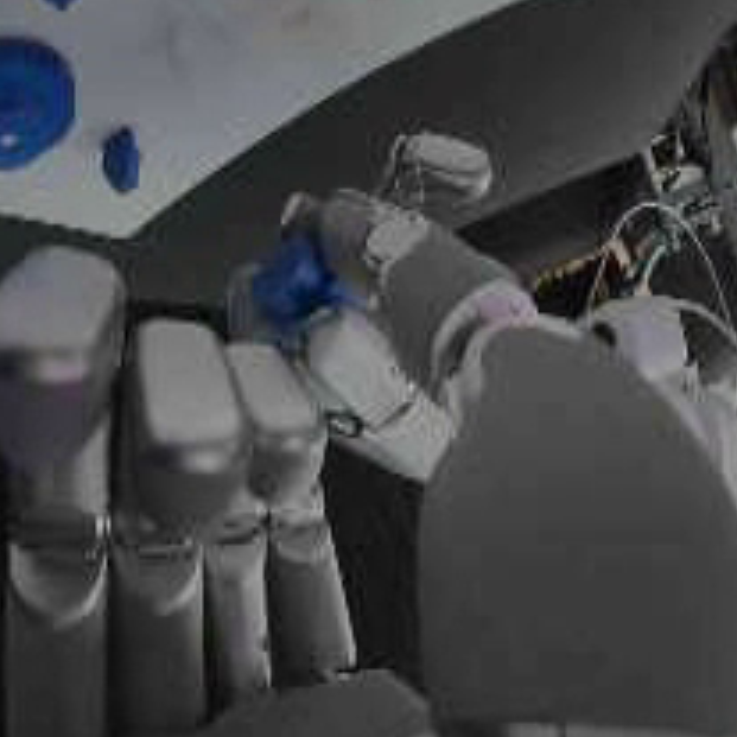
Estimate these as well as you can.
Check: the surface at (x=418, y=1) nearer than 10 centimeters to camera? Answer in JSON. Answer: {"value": false}
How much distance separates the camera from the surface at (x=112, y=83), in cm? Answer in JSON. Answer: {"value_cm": 19.2}
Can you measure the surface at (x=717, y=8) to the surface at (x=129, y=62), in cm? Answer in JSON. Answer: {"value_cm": 40.9}
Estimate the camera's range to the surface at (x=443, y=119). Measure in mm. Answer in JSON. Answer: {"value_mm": 369}
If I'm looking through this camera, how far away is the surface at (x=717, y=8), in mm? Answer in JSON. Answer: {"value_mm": 283}
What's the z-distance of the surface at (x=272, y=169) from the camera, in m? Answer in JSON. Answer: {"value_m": 0.352}
